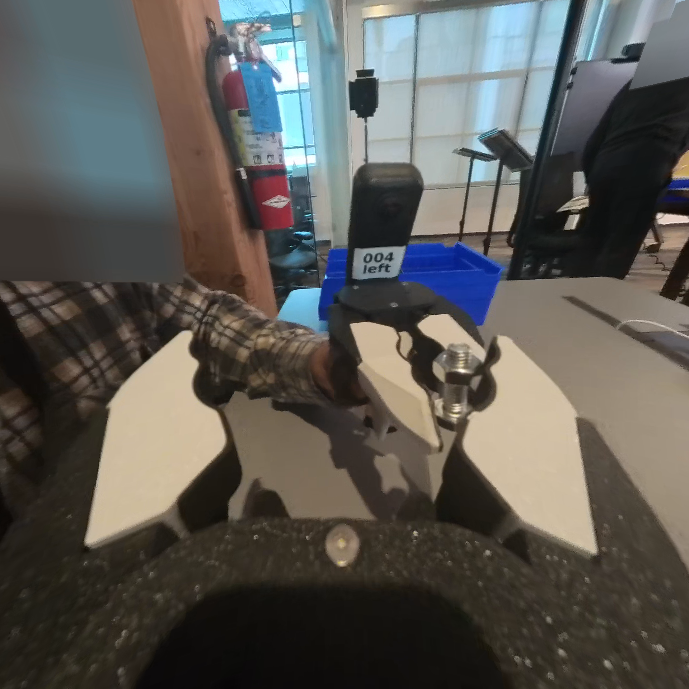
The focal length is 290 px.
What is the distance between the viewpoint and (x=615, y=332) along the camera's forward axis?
1.496 feet

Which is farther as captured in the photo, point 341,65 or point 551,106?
point 341,65

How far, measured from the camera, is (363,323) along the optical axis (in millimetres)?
189

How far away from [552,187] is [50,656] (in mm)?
3048

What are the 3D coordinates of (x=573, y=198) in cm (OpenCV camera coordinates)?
(181.1, -114.8, 228.1)

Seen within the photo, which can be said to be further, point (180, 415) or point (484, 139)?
point (484, 139)

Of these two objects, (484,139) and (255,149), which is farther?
(484,139)

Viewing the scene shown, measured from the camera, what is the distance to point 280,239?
2596 millimetres

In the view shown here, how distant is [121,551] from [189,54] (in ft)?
2.55

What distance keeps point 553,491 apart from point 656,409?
15.19 inches

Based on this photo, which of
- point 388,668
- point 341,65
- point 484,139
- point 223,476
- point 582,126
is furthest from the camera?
point 341,65

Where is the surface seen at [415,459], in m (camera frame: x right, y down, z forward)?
(0.067, 0.109, 0.275)

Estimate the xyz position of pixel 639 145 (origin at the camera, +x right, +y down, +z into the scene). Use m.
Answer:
(1.562, -1.053, 1.530)

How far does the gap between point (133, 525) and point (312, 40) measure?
494.4 cm

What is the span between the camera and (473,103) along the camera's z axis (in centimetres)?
420.1

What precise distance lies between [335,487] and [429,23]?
18.815 feet

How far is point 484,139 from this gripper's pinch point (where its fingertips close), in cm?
210.3

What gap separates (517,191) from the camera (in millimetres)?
4607

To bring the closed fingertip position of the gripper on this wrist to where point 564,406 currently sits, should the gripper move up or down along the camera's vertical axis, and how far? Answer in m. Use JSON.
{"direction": "down", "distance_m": 0.027}

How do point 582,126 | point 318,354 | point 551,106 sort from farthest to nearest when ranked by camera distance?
point 582,126 > point 551,106 > point 318,354

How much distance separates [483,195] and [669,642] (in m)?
5.64

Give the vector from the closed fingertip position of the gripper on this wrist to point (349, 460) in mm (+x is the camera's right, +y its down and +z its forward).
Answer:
(5, 121, 134)

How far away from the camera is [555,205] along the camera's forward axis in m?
2.28

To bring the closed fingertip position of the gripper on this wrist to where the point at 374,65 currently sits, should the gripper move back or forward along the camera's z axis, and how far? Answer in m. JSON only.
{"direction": "forward", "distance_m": 3.890}

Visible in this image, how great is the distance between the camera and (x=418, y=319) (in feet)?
0.66

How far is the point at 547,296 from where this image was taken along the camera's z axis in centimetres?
59.9

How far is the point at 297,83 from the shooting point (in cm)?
375.8
